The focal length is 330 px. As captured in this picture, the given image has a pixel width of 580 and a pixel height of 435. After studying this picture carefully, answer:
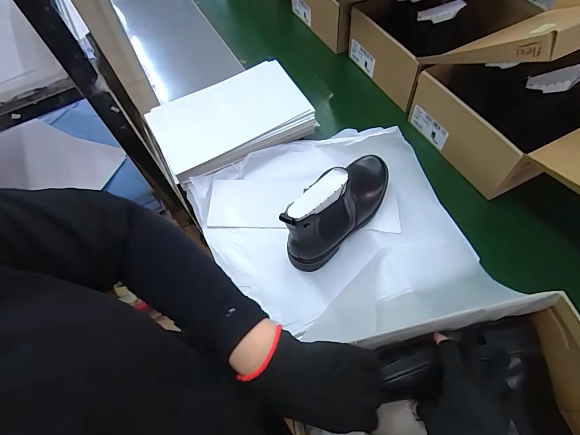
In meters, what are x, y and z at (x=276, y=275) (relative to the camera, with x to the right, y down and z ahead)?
(-0.022, 0.095, 0.536)

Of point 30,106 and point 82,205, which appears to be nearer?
point 82,205

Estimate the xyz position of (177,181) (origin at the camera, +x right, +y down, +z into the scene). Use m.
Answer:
(-0.217, -0.069, 0.628)

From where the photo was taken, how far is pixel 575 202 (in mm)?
547

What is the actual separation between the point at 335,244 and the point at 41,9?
50.9 cm

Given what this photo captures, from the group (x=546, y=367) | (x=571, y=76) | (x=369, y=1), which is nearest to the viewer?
(x=546, y=367)

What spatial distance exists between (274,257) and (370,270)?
0.523 feet

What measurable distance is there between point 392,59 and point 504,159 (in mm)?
348

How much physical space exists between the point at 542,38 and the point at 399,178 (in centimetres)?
28.7

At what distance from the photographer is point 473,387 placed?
0.33m

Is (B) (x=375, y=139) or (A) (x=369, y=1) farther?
(A) (x=369, y=1)

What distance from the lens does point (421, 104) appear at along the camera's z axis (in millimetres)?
687

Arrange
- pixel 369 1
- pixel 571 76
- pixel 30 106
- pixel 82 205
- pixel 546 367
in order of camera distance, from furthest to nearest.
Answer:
pixel 369 1 → pixel 571 76 → pixel 30 106 → pixel 546 367 → pixel 82 205

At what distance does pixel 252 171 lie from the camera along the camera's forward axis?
65.9 cm

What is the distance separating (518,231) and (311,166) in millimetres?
407

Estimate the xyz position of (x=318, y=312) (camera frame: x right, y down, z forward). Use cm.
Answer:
(4.4, 14.8, 50.8)

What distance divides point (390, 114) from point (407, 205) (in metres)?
0.28

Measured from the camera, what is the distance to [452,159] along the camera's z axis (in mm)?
668

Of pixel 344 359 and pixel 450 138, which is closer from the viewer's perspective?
pixel 344 359

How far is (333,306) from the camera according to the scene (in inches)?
20.16

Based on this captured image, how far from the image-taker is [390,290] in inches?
20.63

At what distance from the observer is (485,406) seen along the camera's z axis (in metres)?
0.32

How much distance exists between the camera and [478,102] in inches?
28.48
